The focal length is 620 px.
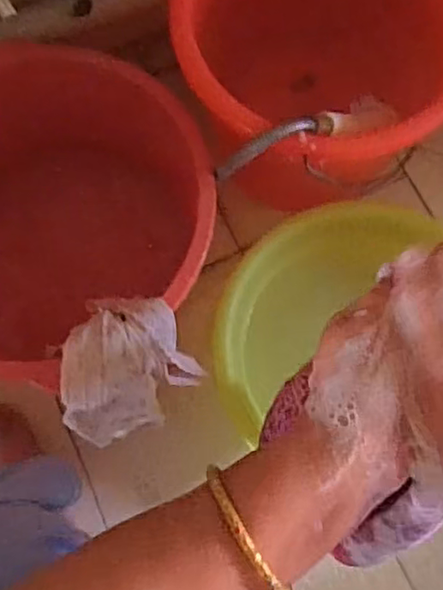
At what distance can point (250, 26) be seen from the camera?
0.803 metres

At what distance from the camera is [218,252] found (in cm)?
83.6

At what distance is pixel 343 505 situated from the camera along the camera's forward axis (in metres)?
0.284

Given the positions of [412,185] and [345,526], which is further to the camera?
[412,185]

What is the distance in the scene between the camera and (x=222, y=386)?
0.700 meters

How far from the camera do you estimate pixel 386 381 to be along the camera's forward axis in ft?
0.935

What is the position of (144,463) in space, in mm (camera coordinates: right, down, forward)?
(-98, 214, 793)

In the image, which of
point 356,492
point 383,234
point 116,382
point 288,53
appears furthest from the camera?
point 288,53

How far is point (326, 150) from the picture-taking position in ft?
1.881

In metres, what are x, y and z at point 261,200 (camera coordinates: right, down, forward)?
(0.055, -0.128, 0.835)

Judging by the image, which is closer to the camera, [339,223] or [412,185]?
[339,223]

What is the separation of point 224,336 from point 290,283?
0.512 feet

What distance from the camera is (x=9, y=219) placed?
89.9cm

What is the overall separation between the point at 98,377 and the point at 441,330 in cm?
36.7

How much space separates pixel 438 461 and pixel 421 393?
3.8 centimetres

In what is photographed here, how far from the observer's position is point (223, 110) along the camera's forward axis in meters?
0.602

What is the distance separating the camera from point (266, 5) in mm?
779

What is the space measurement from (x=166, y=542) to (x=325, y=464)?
77mm

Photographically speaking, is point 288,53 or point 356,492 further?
point 288,53

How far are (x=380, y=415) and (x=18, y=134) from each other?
714 millimetres

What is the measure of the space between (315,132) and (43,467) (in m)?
0.397

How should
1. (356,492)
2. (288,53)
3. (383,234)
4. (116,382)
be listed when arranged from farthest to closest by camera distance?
(288,53) > (383,234) > (116,382) > (356,492)

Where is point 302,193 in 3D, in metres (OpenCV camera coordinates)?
(0.109, -0.138, 0.830)
